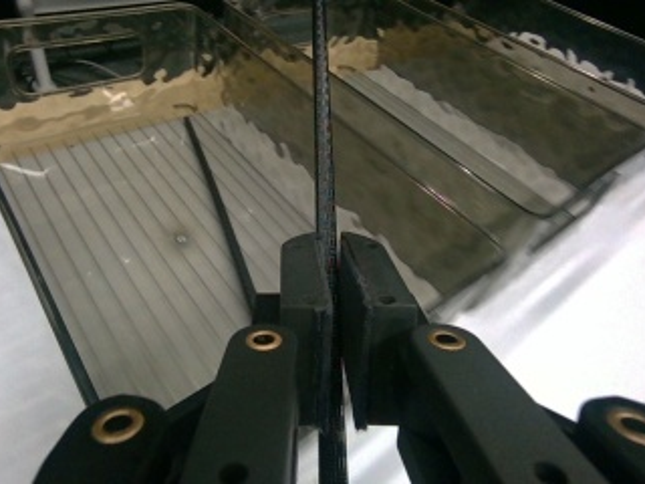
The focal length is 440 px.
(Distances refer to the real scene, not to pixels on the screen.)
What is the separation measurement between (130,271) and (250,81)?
13.9cm

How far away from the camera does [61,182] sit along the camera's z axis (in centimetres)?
25.2

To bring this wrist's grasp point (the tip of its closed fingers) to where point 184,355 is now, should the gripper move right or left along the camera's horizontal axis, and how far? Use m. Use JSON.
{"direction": "left", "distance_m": 0.065}

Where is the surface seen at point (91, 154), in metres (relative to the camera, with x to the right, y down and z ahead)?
(-0.151, -0.058, 0.274)

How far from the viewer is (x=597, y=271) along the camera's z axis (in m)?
0.303

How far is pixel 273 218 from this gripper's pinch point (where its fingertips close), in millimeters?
161

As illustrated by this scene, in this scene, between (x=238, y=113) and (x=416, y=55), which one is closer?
(x=238, y=113)

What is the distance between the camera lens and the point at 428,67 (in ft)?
1.271

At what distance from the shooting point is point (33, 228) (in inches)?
8.89

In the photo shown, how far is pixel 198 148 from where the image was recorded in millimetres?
300

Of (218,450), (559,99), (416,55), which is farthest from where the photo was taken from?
(416,55)

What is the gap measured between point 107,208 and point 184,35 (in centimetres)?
13.5

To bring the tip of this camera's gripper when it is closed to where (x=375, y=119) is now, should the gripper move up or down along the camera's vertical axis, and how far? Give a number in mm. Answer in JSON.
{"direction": "up", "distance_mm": 74}

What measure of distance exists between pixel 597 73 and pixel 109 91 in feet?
1.493

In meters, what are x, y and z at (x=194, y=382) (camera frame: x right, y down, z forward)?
(-0.057, 0.063, 0.191)

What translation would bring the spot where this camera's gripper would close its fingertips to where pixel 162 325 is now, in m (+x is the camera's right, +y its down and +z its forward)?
(-0.078, 0.033, 0.092)

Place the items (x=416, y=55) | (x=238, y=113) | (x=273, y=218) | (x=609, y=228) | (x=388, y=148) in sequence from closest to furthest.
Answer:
(x=388, y=148) → (x=273, y=218) → (x=238, y=113) → (x=609, y=228) → (x=416, y=55)

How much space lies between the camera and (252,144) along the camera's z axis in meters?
0.294

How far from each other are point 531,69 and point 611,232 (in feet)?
0.439

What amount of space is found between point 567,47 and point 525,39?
1.87 inches

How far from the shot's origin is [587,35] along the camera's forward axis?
45.2 centimetres

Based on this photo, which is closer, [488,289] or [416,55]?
[488,289]

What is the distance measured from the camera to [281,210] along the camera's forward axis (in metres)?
0.276

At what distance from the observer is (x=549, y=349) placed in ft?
0.818

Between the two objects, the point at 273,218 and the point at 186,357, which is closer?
the point at 186,357

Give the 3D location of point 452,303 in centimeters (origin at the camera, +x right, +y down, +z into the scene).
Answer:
(4.7, 2.3, 16.5)

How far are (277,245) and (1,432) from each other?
0.156 m
